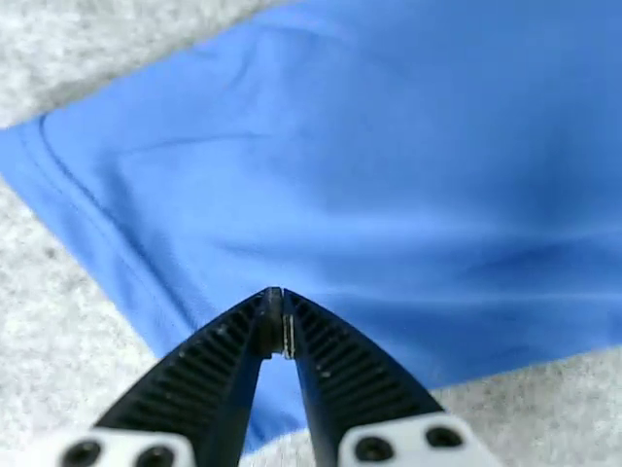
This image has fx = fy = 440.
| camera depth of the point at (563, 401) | 20 cm. |
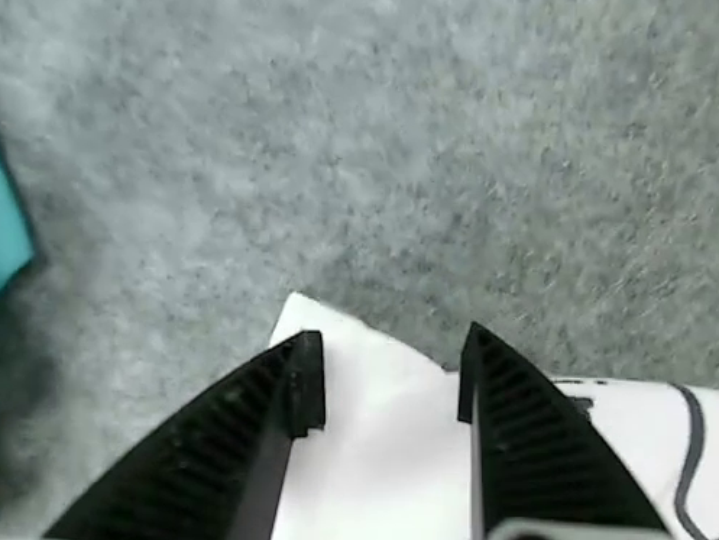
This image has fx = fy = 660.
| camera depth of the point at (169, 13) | 13 cm. |
